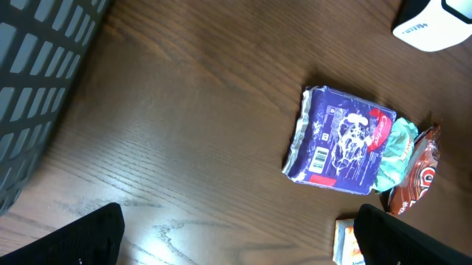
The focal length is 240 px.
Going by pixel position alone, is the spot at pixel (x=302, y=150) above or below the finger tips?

Above.

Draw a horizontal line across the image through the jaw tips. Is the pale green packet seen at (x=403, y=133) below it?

No.

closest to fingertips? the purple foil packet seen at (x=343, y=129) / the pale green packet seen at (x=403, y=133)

The purple foil packet.

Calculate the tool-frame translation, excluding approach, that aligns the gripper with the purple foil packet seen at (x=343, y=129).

Right: 5.3 inches / down: 2.2 inches.

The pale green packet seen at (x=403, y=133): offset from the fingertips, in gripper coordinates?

Right: 9.6 inches / down: 3.2 inches / forward: 9.6 inches.

